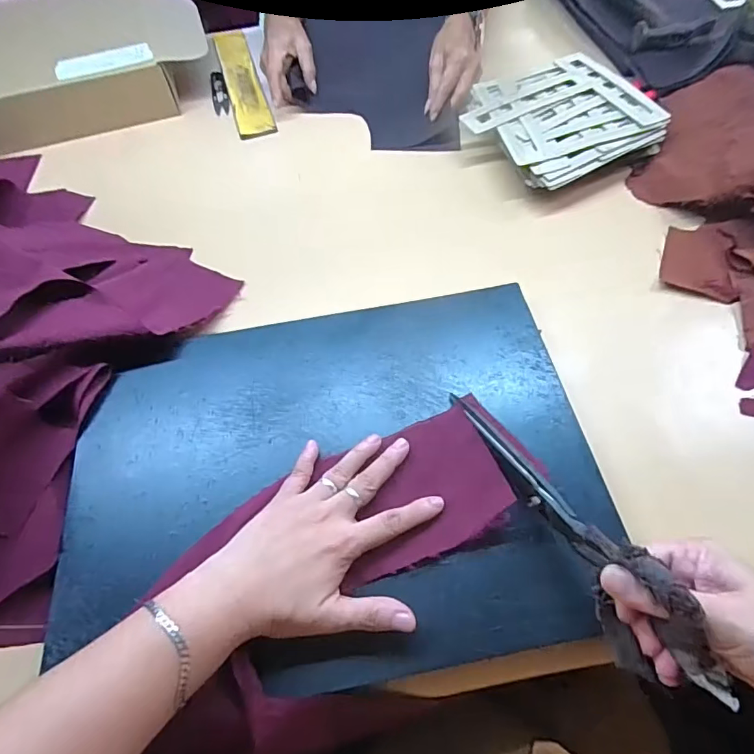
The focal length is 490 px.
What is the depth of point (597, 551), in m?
0.304
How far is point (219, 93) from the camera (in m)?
0.689
